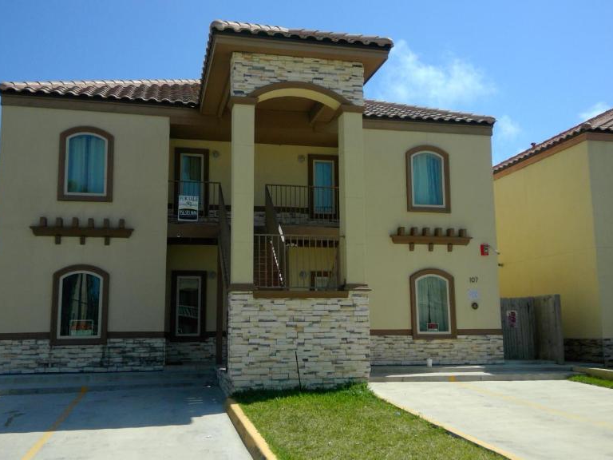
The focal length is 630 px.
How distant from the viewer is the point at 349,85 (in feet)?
43.7

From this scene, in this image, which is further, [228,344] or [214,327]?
[214,327]

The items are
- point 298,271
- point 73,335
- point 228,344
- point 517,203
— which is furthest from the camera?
point 517,203

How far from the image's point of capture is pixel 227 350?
12177 mm

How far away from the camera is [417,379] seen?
14244 mm

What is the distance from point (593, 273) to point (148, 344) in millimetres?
12060

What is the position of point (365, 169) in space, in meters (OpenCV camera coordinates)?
(1.58, -1.63, 16.97)

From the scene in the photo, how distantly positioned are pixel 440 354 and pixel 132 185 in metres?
9.03

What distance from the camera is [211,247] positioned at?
56.5ft

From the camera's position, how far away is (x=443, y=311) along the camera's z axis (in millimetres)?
16939

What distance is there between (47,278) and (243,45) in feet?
23.6

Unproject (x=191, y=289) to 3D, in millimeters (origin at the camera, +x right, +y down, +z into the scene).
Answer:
(-3105, 1611, 16977)

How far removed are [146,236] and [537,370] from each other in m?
10.1

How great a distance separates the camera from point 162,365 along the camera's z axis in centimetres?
1496

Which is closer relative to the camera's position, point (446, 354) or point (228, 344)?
point (228, 344)

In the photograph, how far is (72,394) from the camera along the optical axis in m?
12.8

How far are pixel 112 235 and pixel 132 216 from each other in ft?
2.24

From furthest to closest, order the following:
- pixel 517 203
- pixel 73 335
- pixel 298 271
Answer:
1. pixel 517 203
2. pixel 298 271
3. pixel 73 335

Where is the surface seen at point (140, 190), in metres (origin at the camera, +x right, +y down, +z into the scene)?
(-4.10, -0.98, 15.50)

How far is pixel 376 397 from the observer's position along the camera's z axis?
11.3 metres

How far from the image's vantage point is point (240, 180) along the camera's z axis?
40.6ft

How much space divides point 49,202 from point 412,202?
30.5ft
